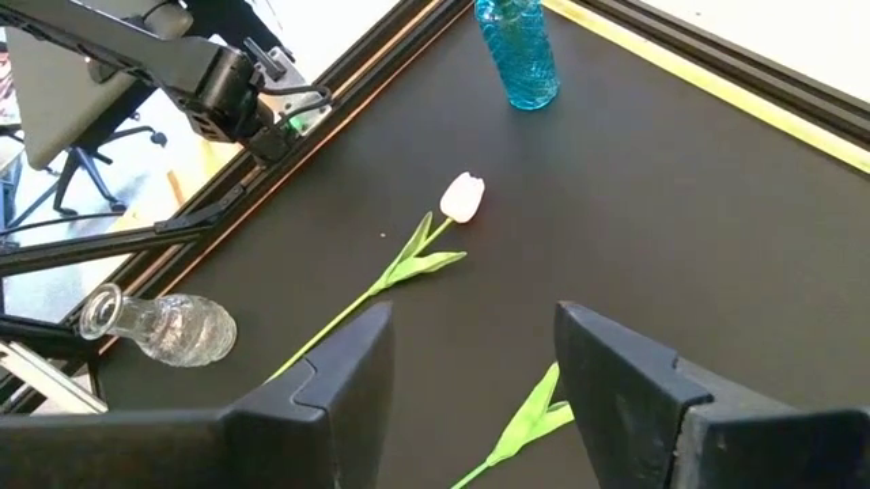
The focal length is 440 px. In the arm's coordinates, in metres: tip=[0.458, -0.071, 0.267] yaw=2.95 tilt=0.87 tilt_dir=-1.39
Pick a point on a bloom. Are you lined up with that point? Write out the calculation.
Bloom: pixel (464, 196)
Where the gripper would land, going straight down: (599, 407)
Offset right in the image ≈ -0.093 m
Offset up in the image ≈ 0.188 m
Image right, in the arm's axes = (cos(yaw), sin(yaw)) = (cos(2.95), sin(2.95)) = (-0.982, 0.190)
Image up, in the arm's axes = (-sin(yaw), cos(yaw)) = (-0.190, -0.982)
Move = offset right × image right + offset up × image up = -0.093 × (-0.982, 0.190) + 0.188 × (-0.190, -0.982) = (0.056, -0.202) m
Target = tip + move = (0.458, -0.071) + (0.056, -0.202) = (0.514, -0.273) m
Length of the move = √(0.056² + (-0.202)²) = 0.210 m
Lined up (within 0.02 m)? 0.210 ≥ 0.02, so no
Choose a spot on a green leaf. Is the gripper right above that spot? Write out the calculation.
Green leaf: pixel (415, 265)
Where the gripper would land, going straight down: (599, 407)
Offset right in the image ≈ -0.147 m
Offset up in the image ≈ 0.129 m
Image right, in the arm's axes = (cos(yaw), sin(yaw)) = (cos(2.95), sin(2.95)) = (-0.982, 0.190)
Image up, in the arm's axes = (-sin(yaw), cos(yaw)) = (-0.190, -0.982)
Move = offset right × image right + offset up × image up = -0.147 × (-0.982, 0.190) + 0.129 × (-0.190, -0.982) = (0.120, -0.155) m
Target = tip + move = (0.458, -0.071) + (0.120, -0.155) = (0.578, -0.226) m
Length of the move = √(0.120² + (-0.155)²) = 0.196 m
Lined up (within 0.02 m)? 0.196 ≥ 0.02, so no
